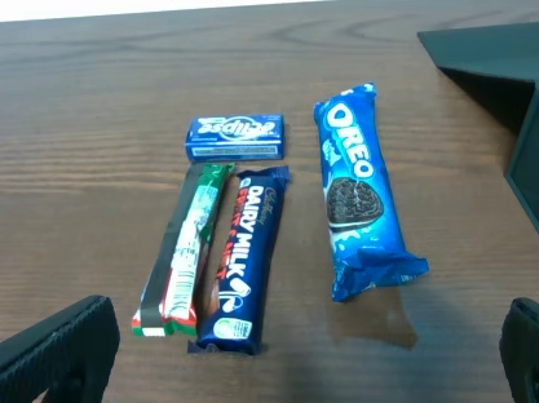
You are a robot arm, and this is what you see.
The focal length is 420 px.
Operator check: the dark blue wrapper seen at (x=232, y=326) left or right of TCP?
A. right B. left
B
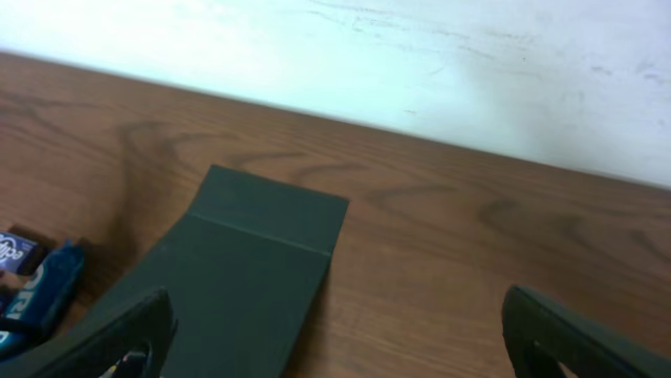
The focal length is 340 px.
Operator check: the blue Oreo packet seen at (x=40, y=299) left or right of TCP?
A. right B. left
B
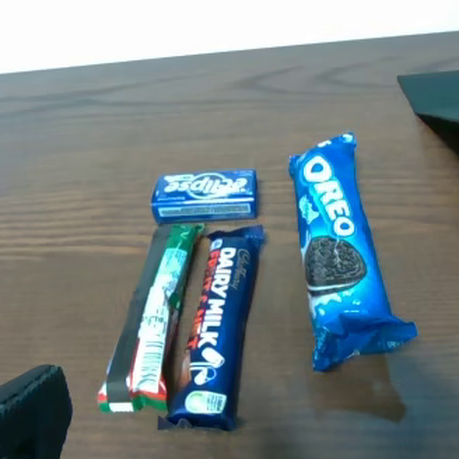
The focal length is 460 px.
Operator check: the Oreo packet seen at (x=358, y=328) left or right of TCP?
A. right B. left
A
